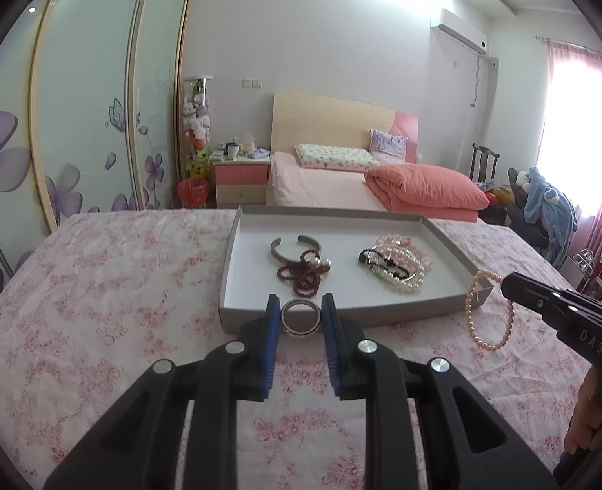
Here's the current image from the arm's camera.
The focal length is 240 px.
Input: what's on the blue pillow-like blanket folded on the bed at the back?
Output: The folded blanket is coral pink, not blue.
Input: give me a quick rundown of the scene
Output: A bedroom with a pink bed, a nightstand, a wardrobe with purple flower designs and a bright window on the right. In front is a surface covered in floral fabric, with a shallow white tray of bracelets and hair ties on it. Black gripper fingers hold a silver ring in the foreground, and a second gripper on the right has a string of beads.
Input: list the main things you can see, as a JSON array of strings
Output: ["shallow tray", "cuff bracelet", "hair ties", "beaded bracelets", "silver ring", "black grippers", "hand", "floral fabric", "bed", "pillows", "folded blanket", "nightstand", "wardrobe", "red bin", "air conditioner", "chair", "clothes", "curtain"]
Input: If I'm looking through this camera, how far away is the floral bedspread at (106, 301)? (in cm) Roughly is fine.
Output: 20
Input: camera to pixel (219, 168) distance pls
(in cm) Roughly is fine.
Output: 180
